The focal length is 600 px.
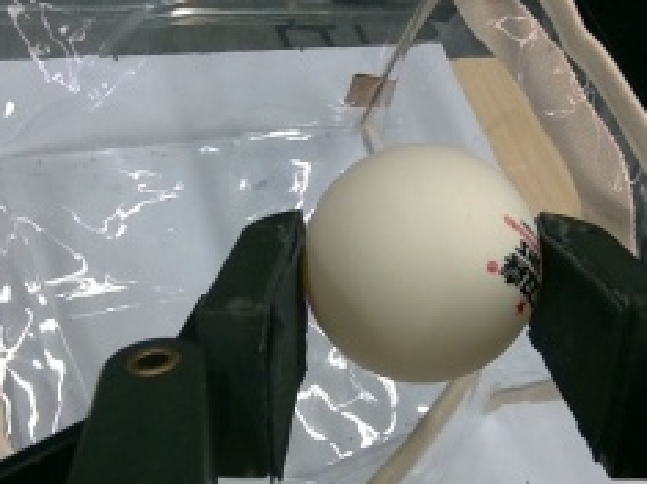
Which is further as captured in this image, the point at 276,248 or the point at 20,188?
the point at 20,188

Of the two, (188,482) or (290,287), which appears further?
(290,287)

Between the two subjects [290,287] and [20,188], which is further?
[20,188]

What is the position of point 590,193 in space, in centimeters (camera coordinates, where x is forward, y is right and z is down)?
(22.2, 10.3, -1.9)

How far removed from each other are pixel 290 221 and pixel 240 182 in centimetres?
27.2

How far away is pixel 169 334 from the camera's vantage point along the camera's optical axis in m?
0.314

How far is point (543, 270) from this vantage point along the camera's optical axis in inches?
3.46

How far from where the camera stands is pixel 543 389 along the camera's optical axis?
0.884 ft

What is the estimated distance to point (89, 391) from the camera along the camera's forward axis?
29.3 centimetres

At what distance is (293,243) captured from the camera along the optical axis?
0.303ft

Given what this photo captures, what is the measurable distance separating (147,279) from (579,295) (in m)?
0.277

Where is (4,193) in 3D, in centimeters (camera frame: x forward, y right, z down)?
(32.3, -16.5, -2.5)

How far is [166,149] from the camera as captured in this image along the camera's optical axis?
1.181ft

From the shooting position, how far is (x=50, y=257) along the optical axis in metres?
0.315

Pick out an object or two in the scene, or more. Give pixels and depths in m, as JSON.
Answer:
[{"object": "white ping-pong ball", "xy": [422, 259], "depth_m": 0.079}]

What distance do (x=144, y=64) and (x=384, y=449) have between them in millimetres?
270

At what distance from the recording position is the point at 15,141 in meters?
0.334

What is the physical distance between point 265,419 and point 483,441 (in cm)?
29.3
